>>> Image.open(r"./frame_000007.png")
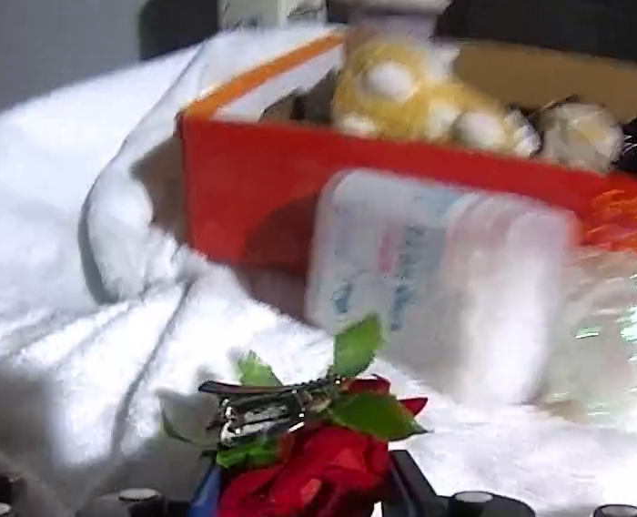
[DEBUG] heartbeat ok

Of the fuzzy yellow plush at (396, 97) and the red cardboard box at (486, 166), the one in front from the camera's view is the red cardboard box.
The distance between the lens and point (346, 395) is 4.8 inches.
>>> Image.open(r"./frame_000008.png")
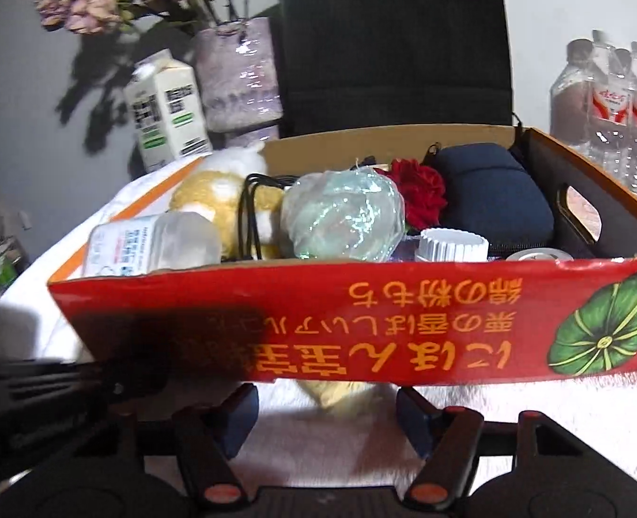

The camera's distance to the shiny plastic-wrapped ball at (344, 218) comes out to 6.1 inches.
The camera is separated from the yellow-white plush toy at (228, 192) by 8.0 inches.
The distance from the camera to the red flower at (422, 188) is 8.3 inches.
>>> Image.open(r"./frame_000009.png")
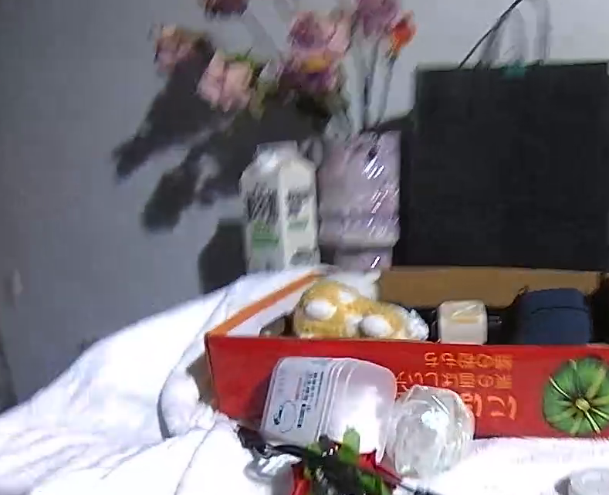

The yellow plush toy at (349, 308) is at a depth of 18.6 inches.
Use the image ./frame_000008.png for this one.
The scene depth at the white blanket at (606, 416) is 4.0 inches.
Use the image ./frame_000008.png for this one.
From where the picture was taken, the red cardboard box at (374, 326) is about 5.0 inches away.
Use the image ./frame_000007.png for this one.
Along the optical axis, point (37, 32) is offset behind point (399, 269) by 30.2 inches.
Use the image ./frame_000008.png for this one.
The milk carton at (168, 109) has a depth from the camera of 15.4 inches.
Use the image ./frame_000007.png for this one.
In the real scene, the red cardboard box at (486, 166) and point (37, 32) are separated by 37.4 inches, point to point.
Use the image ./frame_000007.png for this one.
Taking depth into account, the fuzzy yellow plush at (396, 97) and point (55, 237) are 7.3 inches apart.
